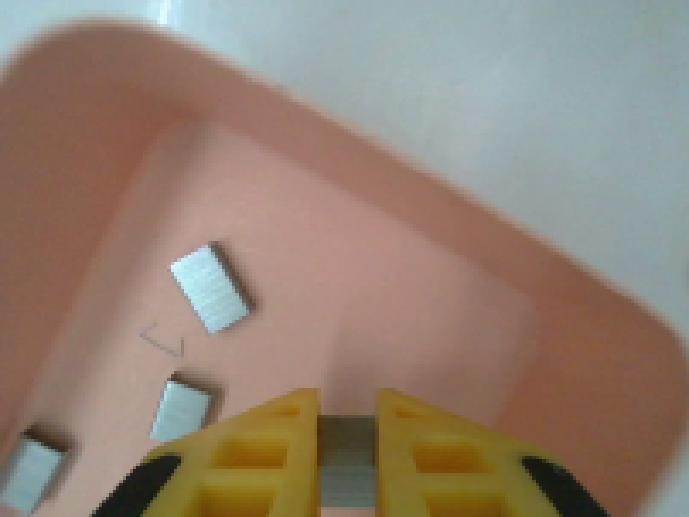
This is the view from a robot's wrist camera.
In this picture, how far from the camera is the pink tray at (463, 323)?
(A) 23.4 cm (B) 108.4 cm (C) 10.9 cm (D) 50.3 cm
(C) 10.9 cm
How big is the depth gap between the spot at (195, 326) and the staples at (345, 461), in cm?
2.3 cm
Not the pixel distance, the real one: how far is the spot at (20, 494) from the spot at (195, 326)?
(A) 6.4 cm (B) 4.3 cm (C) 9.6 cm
(A) 6.4 cm
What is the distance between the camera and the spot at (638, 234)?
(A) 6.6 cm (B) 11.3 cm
(B) 11.3 cm
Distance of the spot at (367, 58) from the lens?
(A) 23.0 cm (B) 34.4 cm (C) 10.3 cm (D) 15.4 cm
(C) 10.3 cm
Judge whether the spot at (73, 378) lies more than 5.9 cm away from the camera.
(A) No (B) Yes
(B) Yes
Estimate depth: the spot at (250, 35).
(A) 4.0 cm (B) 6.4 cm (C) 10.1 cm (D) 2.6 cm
(C) 10.1 cm
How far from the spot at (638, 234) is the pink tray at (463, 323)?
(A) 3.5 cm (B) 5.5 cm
(B) 5.5 cm
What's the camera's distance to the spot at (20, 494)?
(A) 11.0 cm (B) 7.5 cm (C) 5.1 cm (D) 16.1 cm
(A) 11.0 cm
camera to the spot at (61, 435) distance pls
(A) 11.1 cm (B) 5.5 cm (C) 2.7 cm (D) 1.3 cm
(A) 11.1 cm
